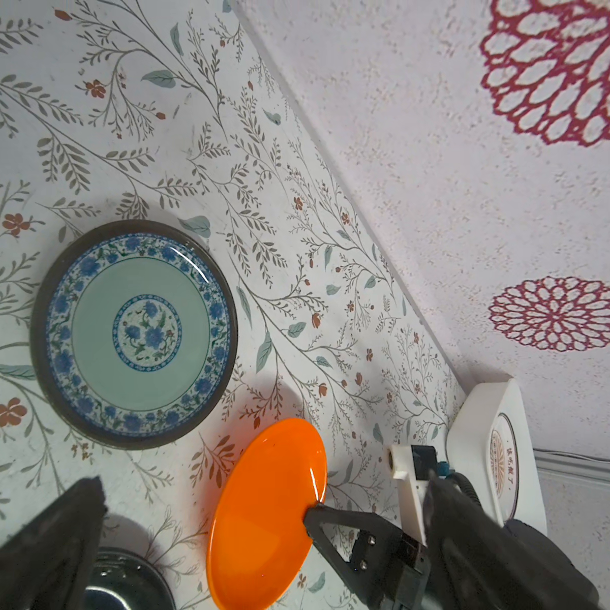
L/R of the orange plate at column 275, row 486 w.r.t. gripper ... right
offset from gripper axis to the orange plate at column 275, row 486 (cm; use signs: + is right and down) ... [2, 20]
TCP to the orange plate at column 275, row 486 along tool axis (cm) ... 15
